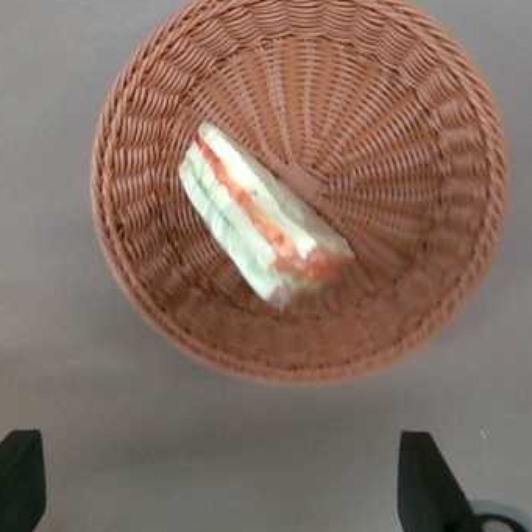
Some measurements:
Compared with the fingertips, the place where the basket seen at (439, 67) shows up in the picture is higher.
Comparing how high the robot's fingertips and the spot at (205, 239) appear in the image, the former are lower.
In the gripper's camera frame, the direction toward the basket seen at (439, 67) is up.
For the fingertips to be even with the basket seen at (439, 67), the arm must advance 0.271 m.
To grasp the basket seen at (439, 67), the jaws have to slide right.
